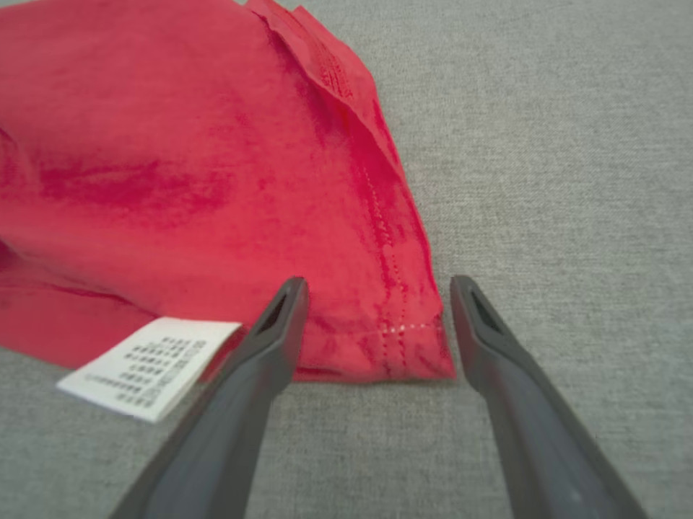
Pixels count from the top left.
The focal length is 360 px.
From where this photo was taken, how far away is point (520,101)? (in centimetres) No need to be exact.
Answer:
15 cm
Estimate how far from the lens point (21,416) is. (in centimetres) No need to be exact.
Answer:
12 cm
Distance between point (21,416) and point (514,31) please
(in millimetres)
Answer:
269 mm
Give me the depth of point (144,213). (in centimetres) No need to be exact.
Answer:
13 cm
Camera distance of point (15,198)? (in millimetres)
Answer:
136 mm
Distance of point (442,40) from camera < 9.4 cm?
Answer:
No
